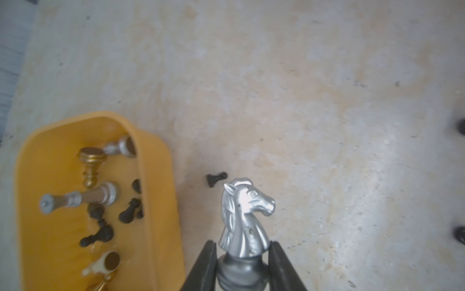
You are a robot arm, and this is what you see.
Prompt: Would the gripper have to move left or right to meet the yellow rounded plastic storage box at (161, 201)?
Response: Left

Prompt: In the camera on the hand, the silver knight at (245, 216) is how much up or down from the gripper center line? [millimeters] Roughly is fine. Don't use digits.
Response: Twenty-five millimetres up

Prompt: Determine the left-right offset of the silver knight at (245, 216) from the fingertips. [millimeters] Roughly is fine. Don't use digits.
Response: Four millimetres right

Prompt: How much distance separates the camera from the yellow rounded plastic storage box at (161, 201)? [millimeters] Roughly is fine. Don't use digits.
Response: One hundred seventy-one millimetres

